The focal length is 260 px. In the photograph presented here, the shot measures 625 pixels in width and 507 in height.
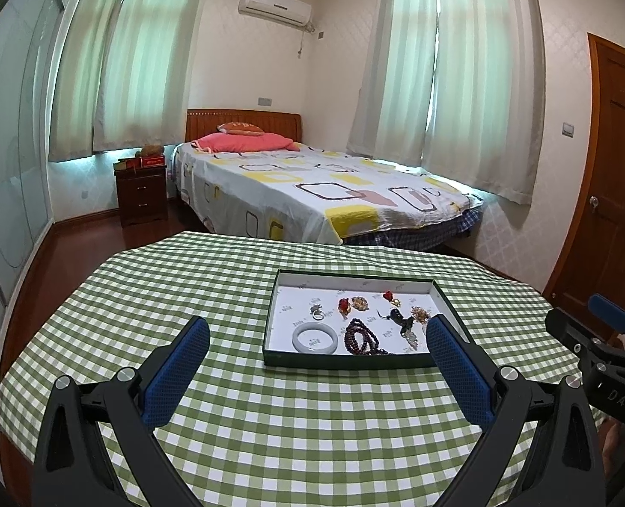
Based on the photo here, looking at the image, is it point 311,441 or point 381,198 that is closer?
point 311,441

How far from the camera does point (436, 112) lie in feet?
5.224

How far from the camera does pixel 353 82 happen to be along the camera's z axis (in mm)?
2172

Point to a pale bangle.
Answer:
(314, 338)

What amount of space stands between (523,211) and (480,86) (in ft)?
2.969

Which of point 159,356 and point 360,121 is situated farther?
point 360,121

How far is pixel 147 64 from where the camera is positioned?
1510mm

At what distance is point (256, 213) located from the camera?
100.8 cm

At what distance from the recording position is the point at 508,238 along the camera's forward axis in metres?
1.476

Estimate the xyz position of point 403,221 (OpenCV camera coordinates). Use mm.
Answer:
(355, -125, 982)

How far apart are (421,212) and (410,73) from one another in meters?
1.367

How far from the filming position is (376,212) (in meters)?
0.853

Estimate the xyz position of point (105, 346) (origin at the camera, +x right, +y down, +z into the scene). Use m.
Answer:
(-0.325, 0.148, 0.301)

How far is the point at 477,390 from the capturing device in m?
0.065

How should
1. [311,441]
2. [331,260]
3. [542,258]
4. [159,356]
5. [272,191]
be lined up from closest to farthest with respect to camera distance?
[159,356]
[311,441]
[331,260]
[272,191]
[542,258]

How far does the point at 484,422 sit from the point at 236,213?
118.1 centimetres

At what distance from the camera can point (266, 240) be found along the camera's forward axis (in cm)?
74.4

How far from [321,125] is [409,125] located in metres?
1.162
